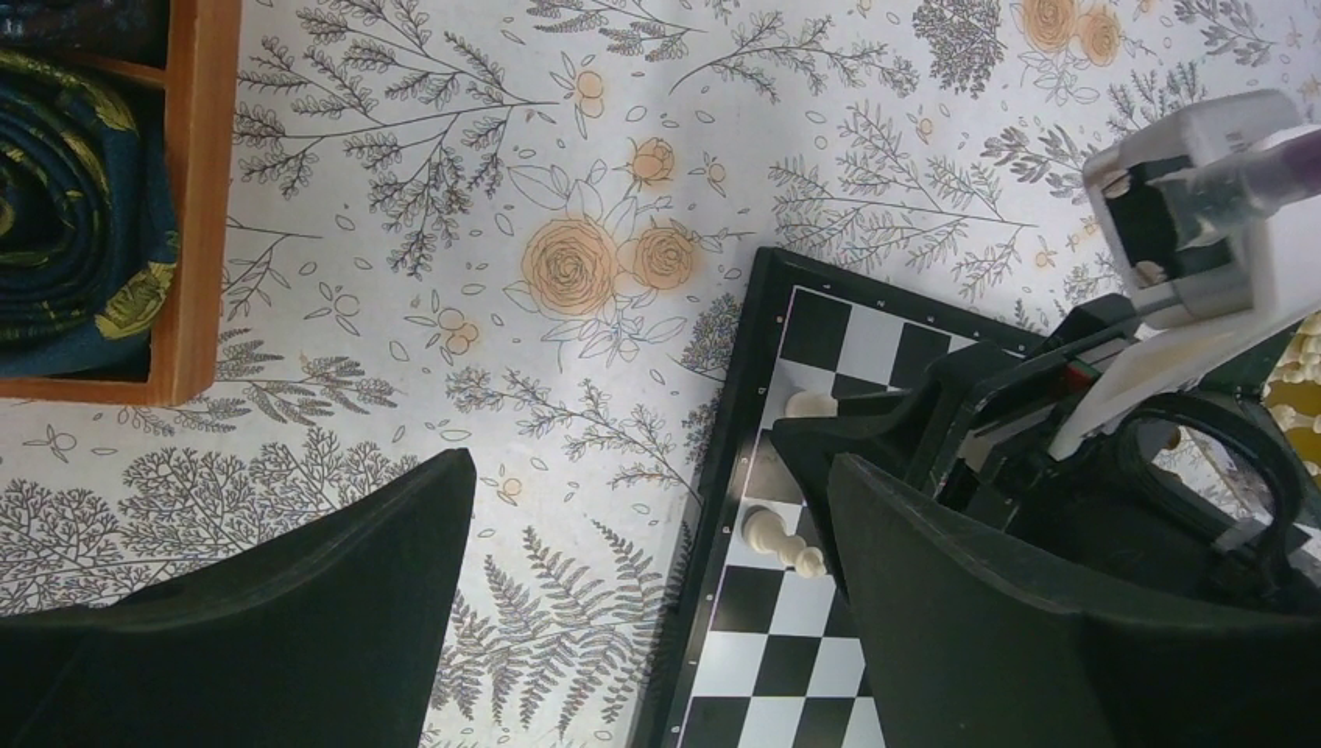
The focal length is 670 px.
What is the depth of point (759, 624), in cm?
31.1
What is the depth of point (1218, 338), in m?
0.131
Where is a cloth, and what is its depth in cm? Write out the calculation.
Position in the image: (89, 237)
Endpoints: (89, 78), (89, 368)
Size in the image = 368 - 78 = 290 px
True size ≈ 7.1 cm
Distance = focal length × true size / size in the image = 670 × 7.1 / 290 = 16.4 cm
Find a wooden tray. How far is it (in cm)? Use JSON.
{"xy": [195, 81], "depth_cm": 17.6}
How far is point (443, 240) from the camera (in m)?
0.251
